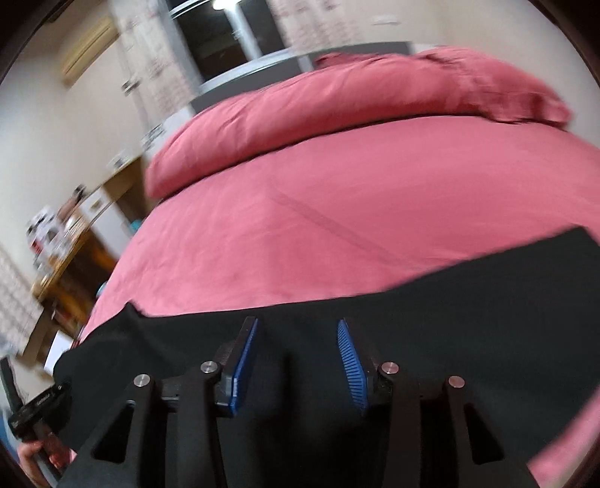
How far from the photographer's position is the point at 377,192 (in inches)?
11.41

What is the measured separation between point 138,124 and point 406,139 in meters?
2.232

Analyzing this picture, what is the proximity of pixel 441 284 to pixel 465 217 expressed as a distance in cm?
11.4

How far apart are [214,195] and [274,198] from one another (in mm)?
216

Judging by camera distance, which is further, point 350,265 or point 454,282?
point 350,265

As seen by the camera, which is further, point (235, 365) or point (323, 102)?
point (323, 102)

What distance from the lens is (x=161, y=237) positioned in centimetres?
45.7

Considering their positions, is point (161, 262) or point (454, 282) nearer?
point (454, 282)

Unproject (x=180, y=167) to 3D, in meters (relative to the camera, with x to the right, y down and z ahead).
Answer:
(-0.372, -0.294, 0.613)

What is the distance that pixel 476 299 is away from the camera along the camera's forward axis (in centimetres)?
13.4

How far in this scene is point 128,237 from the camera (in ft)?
4.531

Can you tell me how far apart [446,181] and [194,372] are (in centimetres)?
34.9

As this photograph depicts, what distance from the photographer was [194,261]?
1.066 feet

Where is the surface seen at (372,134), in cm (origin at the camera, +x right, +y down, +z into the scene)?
(17.8, -30.4, 47.6)

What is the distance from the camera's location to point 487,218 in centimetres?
19.6

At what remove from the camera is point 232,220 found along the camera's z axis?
0.371 m

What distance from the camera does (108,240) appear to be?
1.180 meters
